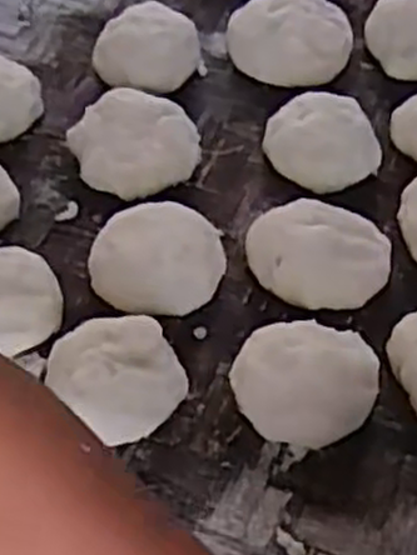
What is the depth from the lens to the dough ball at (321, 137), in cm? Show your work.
Edge pixels: (261, 146), (380, 146)
Physical size across the view ≈ 8.8 cm
Size in pixels = 380 − 261 = 119 px
Focal length ≈ 930 px
Distance = focal length × physical size / size in pixels = 930 × 8.8 / 119 = 68.8 cm
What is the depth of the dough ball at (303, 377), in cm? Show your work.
Edge pixels: (228, 378), (380, 378)
Physical size across the view ≈ 9.2 cm
Size in pixels = 380 − 228 = 152 px
Distance = focal length × physical size / size in pixels = 930 × 9.2 / 152 = 56.3 cm
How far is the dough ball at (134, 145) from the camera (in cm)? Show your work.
Edge pixels: (66, 144), (200, 144)
Physical size across the view ≈ 9.9 cm
Size in pixels = 200 − 66 = 134 px
Distance = focal length × physical size / size in pixels = 930 × 9.9 / 134 = 68.7 cm
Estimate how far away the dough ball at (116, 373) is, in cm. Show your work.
Edge pixels: (72, 330), (166, 422)
Physical size across the view ≈ 8.0 cm
Size in pixels = √((166 − 72)² + (422 − 330)²) = 132 px
Distance = focal length × physical size / size in pixels = 930 × 8.0 / 132 = 56.4 cm
